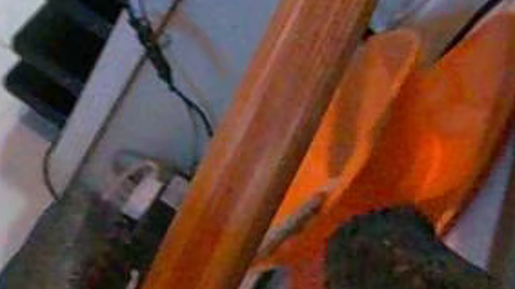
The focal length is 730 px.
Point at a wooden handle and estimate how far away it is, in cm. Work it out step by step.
Pixel: (328, 42)
Edge pixels: (263, 41), (340, 79)
Apparent span = √((340 − 263)² + (79 − 41)²) = 86 px
Real span ≈ 1.2 cm
Depth = focal length × real span ÷ apparent span = 730 × 1.2 ÷ 86 = 10.2 cm
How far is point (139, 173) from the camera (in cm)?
83.2
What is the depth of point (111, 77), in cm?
72.8
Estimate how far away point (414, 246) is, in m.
0.089
